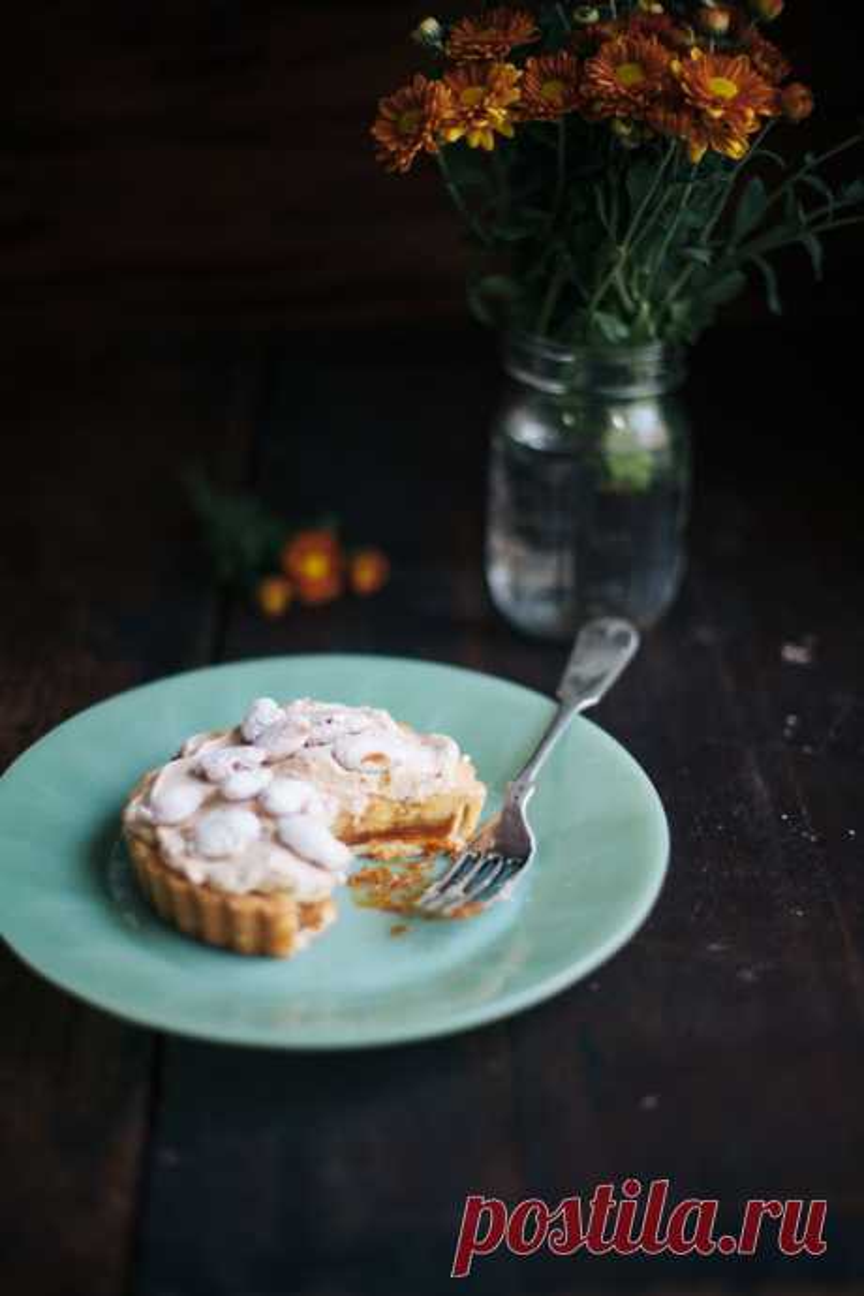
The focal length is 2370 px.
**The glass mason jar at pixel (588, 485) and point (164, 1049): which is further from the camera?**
the glass mason jar at pixel (588, 485)

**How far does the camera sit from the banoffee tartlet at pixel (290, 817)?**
approximately 74.9 cm

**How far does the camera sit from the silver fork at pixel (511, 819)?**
approximately 79.2 cm

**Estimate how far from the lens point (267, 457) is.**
approximately 112.1 cm

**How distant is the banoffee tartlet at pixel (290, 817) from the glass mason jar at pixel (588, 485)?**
approximately 23.7 cm

